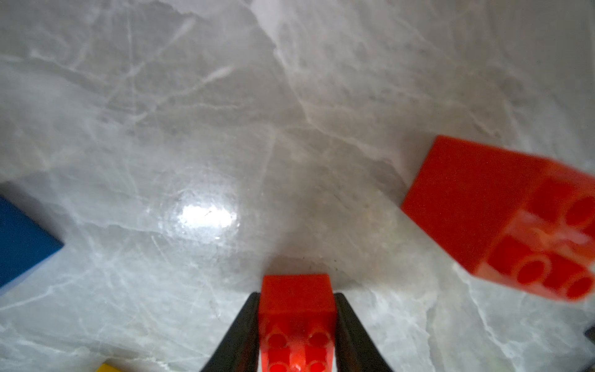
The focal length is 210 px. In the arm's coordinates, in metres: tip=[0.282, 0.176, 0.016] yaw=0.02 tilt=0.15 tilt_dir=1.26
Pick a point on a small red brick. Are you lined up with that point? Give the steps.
Small red brick: at (296, 309)
Going straight down, the gripper lands at: (297, 304)
Gap right in the picture ≈ -0.002 m
Gap up in the picture ≈ 0.010 m, ignoring height (the point only appears below the landing spot because of the viewpoint)
Picture right, in the arm's axes = (cos(yaw), sin(yaw)) = (cos(0.02), sin(0.02)) = (1.000, 0.020)
Picture up, in the arm's axes = (-sin(yaw), cos(yaw)) = (-0.020, 1.000)
Move = gap right × picture right + gap up × picture up = -0.002 × (1.000, 0.020) + 0.010 × (-0.020, 1.000) = (-0.002, 0.010) m
Target = tip + move = (0.282, 0.176) + (-0.002, 0.010) = (0.280, 0.186) m
Distance to move = √((-0.002)² + 0.010²) = 0.010 m
Lined up (within 0.02 m)? 0.010 < 0.02, so yes
